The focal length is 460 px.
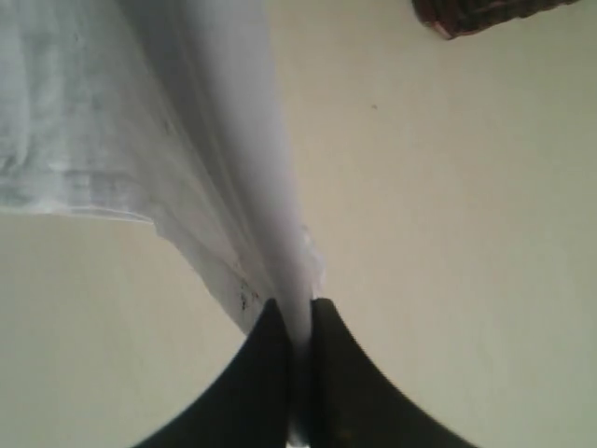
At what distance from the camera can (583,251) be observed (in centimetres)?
43.2

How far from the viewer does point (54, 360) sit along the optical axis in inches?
11.05

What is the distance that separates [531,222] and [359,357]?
36.8 cm

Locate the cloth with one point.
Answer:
(187, 121)

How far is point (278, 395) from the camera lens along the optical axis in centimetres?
7.6

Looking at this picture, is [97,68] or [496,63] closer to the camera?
[97,68]

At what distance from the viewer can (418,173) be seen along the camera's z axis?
351 mm

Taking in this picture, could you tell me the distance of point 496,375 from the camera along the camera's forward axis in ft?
1.35

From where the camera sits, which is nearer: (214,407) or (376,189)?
(214,407)

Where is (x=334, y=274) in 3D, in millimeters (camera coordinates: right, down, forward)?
(28, 52, 340)

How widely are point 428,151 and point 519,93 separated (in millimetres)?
97

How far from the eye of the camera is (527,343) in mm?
421

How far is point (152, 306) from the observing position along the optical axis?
0.30 metres

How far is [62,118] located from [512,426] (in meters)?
0.45

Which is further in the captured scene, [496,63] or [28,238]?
[496,63]

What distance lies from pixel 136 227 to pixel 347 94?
16.6 cm

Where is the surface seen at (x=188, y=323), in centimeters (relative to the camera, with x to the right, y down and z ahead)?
(-7.2, 7.9, 30.7)

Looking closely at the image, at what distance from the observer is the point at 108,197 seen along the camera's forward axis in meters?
0.27
